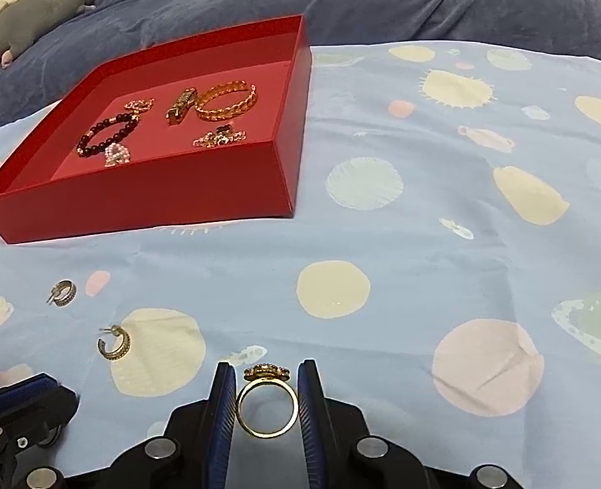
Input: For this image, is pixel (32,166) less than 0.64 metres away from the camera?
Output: yep
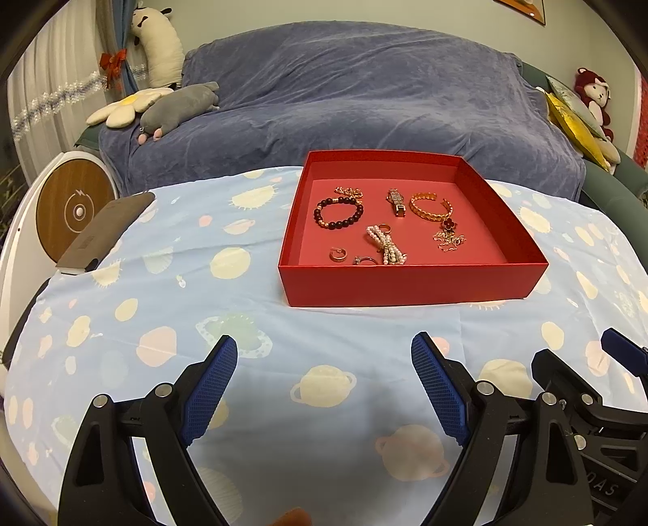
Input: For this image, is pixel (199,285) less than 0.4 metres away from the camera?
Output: yep
